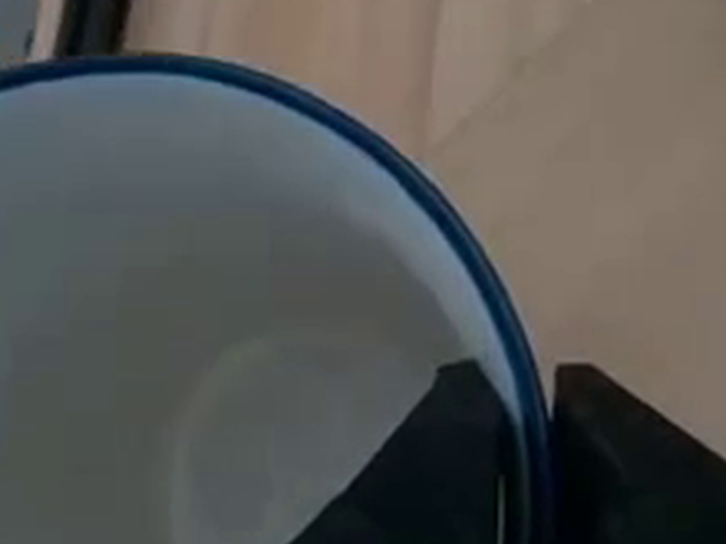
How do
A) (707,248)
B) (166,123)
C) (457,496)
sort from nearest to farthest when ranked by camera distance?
(457,496)
(166,123)
(707,248)

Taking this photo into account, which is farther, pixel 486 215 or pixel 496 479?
pixel 486 215

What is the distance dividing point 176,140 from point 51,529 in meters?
0.057

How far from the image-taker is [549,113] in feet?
0.799

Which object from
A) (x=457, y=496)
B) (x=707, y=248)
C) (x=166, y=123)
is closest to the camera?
(x=457, y=496)

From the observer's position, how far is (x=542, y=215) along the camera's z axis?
237mm

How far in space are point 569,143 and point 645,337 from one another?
1.88 inches

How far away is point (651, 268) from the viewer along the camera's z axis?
0.229m

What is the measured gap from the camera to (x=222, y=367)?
0.513ft

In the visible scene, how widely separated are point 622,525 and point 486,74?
0.349 m

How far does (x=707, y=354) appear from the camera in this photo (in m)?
0.222

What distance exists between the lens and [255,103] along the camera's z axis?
0.107 metres

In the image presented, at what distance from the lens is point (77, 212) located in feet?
0.417

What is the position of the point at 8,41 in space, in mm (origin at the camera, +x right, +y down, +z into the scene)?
(-515, -339, 1589)

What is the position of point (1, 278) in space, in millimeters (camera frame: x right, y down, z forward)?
(-42, 1, 128)

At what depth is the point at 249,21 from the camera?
43.9 cm

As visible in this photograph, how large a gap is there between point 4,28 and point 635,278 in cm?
152.8

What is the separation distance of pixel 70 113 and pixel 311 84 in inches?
12.55

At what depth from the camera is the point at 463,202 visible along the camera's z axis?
243 mm

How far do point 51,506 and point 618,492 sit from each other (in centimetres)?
8.9

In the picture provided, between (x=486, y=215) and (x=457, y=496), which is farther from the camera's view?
(x=486, y=215)

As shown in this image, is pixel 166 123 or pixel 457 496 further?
pixel 166 123

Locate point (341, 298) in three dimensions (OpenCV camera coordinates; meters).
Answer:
(-0.003, 0.004, 0.148)
